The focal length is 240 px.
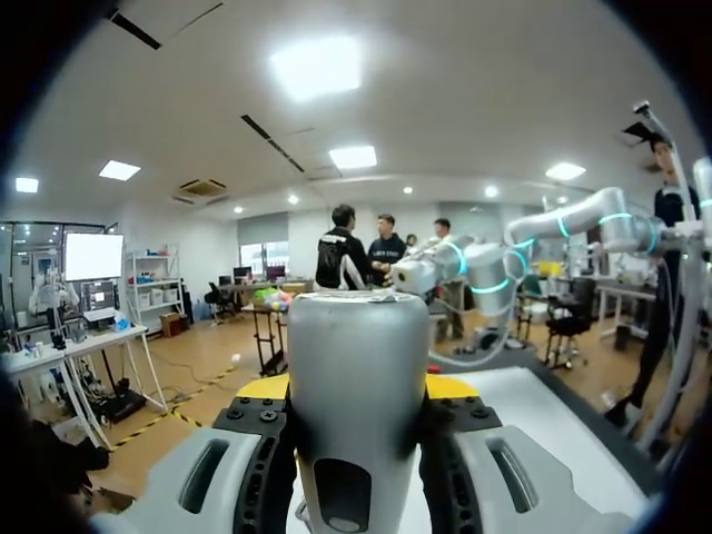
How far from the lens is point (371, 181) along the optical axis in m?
3.92

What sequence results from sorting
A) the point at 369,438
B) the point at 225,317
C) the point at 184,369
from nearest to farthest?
the point at 369,438 < the point at 184,369 < the point at 225,317

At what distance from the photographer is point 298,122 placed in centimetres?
209.0

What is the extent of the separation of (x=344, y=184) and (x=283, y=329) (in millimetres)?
2677

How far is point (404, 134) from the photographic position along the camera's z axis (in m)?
2.47

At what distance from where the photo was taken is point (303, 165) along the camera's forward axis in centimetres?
318.3

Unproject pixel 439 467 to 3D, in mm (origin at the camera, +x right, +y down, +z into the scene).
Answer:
(23, 56, 48)

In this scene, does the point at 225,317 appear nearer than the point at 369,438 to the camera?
No

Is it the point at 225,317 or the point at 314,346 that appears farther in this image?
the point at 225,317

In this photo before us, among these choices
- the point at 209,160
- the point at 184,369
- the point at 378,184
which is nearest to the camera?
the point at 184,369

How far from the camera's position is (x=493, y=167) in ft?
10.39

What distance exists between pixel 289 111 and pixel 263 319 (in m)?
3.66

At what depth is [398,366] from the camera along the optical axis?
0.07 metres

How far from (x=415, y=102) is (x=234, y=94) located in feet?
5.62

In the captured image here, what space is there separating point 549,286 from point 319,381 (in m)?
4.95

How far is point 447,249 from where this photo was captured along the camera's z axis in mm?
572

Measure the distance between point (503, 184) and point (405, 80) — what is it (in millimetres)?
3230

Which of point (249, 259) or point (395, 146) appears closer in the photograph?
point (395, 146)

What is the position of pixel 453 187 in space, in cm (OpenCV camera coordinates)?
(179.3, -170.7, 414.1)

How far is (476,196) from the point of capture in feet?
14.91

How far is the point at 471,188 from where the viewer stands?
162.16 inches

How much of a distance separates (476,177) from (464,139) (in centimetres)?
141.5

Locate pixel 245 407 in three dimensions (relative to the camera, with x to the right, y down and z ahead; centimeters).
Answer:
(-4.2, 4.8, 6.8)
